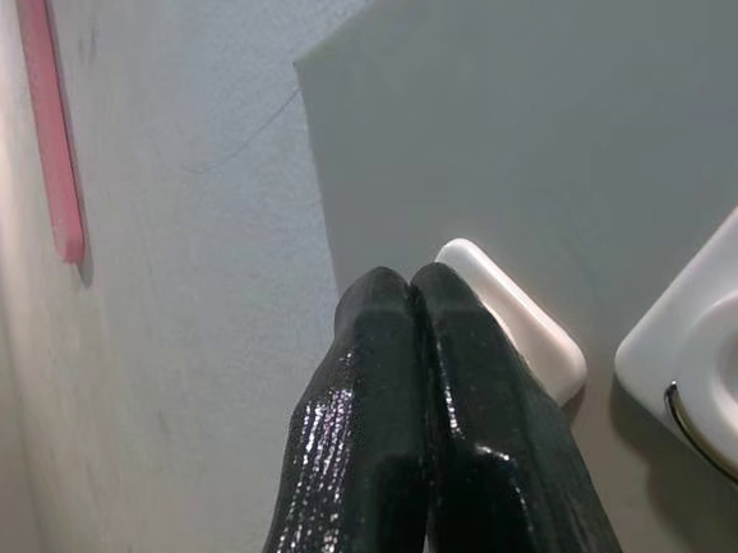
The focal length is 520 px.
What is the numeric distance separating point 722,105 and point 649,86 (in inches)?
0.44

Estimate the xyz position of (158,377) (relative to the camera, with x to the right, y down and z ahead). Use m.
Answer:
(-0.142, 0.068, 0.353)

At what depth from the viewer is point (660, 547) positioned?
0.092 meters

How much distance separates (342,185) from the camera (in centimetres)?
15.5

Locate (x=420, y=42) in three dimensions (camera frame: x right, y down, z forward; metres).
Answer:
(0.012, -0.055, 0.122)

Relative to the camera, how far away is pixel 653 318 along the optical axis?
0.272ft

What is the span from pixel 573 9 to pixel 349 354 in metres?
0.073

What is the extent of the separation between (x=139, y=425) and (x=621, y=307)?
0.413 m

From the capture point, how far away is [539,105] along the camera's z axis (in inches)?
3.91

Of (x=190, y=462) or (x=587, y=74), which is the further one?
(x=190, y=462)

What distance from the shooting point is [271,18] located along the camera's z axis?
182 millimetres

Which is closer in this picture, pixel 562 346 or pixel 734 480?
pixel 734 480

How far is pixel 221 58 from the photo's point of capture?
0.216 meters

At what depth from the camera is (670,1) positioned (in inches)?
3.13

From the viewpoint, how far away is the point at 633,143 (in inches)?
3.42

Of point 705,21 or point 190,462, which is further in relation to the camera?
point 190,462

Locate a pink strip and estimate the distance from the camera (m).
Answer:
(52, 113), 0.507 m
